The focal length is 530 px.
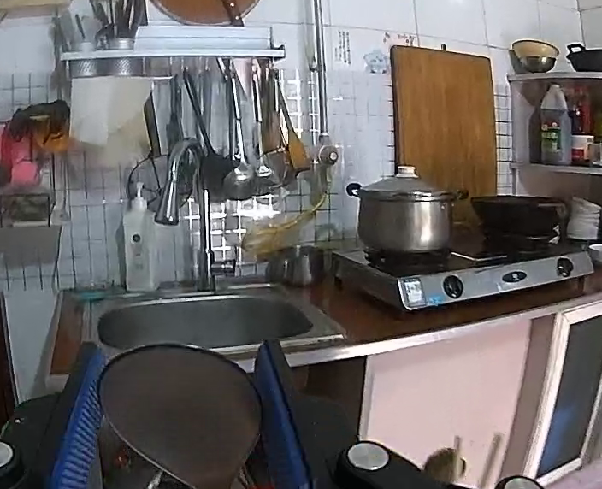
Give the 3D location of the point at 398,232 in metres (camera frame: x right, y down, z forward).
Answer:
(0.235, -0.026, 1.248)

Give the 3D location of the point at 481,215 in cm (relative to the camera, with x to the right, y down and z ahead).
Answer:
(54.3, -8.0, 151.1)

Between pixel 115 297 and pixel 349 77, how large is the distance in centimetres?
93.7

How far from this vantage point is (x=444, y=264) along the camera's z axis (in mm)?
1253

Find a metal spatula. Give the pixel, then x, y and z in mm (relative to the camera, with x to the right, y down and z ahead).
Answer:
[178, 421], at (-26, 40, 112)

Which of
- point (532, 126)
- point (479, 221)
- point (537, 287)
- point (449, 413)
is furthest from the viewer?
point (532, 126)

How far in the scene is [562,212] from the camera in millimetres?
1411

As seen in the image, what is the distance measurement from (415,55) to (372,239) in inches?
28.17

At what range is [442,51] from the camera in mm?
1673

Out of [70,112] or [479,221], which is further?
[479,221]

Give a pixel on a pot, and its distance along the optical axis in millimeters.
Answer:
[404, 214], 1238 millimeters

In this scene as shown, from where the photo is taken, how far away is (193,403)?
4.51 inches

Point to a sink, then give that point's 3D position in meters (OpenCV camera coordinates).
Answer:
[203,321], at (-0.214, 0.172, 1.162)

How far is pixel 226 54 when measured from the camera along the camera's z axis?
1.347 m

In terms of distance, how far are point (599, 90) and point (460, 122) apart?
0.609 metres

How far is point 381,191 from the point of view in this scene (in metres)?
1.261

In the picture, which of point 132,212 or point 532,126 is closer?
point 132,212

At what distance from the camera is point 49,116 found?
3.776 feet

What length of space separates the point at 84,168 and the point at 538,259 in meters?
1.240

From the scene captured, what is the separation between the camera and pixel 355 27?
155.1 centimetres
